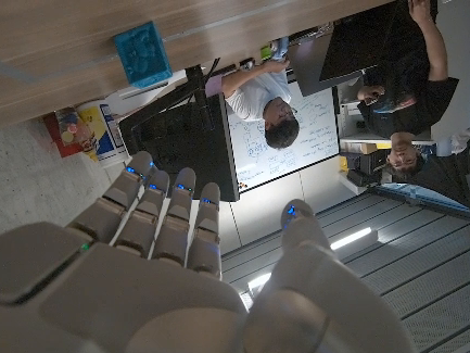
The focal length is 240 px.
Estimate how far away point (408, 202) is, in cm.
260.5
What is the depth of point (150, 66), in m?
0.31
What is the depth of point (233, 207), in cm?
263.1
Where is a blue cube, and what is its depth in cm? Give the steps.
Pixel: (143, 53)
Edges: (122, 64), (164, 49)
Apparent size = √((164 - 122)² + (64 - 49)²) = 45 px
Real size ≈ 5.7 cm
Depth = focal length × real size / apparent size = 240 × 5.7 / 45 = 30.4 cm
